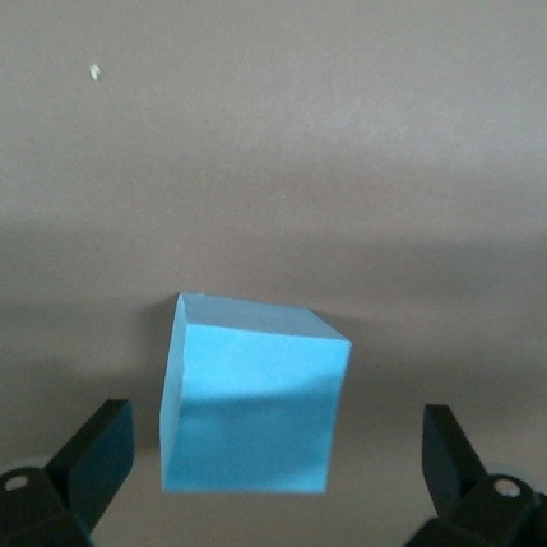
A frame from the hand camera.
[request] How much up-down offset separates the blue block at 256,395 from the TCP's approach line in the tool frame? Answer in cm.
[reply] 1.5 up
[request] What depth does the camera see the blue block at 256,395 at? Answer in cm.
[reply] 15.7
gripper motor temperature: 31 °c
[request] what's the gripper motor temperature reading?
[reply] 31 °c
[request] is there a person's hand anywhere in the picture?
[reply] no, there's no hand in view.
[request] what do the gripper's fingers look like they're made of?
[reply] black plastic or metal, hard to say which
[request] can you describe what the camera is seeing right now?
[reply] a light blue block sits on a plain greyish-brown surface, with soft shadows around it. the two black gripper fingers show at the lower left and lower right, on either side of the block. there's also a tiny pale speck near the top left.
